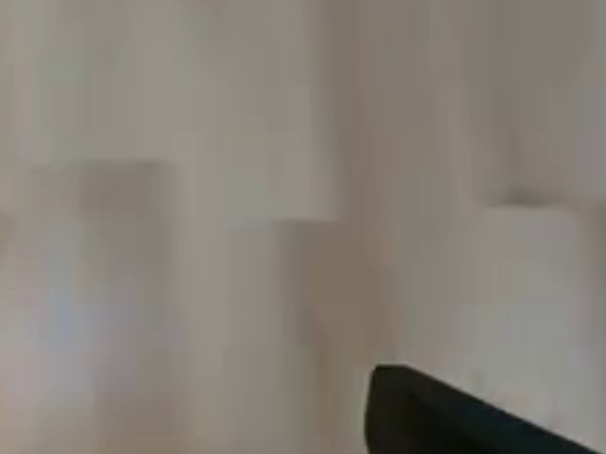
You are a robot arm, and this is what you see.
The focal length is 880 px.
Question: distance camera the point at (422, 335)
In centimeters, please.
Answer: 24.9 centimeters

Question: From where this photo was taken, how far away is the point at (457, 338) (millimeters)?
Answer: 251 millimeters

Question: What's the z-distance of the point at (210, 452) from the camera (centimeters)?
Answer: 23.3 centimeters

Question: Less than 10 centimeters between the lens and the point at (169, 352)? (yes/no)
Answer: no

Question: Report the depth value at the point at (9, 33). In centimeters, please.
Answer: 24.6 centimeters

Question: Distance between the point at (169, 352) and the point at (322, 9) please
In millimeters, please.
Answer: 106 millimeters

